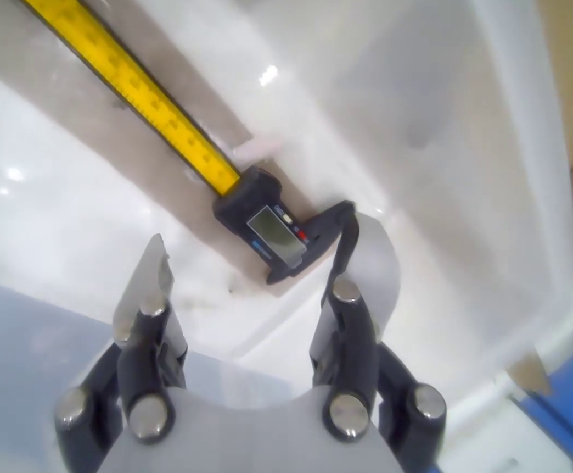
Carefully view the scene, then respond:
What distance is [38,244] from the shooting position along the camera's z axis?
0.121m

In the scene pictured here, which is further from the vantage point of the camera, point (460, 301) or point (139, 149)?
point (460, 301)

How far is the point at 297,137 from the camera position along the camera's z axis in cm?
14.1

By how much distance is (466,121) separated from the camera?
0.173m

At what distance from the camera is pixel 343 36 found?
124 mm

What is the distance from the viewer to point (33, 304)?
5.21 inches

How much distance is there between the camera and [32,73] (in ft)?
0.292

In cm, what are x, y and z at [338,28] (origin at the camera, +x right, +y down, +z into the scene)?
(2.4, -9.6, 12.1)

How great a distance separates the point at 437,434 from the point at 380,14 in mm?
165

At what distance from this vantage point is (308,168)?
15.2 cm

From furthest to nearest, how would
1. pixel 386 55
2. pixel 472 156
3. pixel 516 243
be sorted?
pixel 516 243
pixel 472 156
pixel 386 55

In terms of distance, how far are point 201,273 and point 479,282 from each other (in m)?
0.274

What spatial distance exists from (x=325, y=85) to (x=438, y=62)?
2.69 inches

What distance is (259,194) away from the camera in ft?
0.431

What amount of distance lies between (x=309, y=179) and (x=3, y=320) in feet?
0.595

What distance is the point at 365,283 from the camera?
9.4 centimetres

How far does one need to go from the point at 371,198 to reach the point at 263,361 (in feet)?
0.536

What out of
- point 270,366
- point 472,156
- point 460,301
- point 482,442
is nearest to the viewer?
point 472,156

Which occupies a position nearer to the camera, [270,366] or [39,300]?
[39,300]

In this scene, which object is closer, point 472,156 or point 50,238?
point 50,238

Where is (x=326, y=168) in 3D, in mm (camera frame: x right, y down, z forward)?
(23, -39, 156)

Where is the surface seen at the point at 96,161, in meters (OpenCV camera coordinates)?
(-0.088, -0.035, 0.113)

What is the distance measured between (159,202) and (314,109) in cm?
9.3
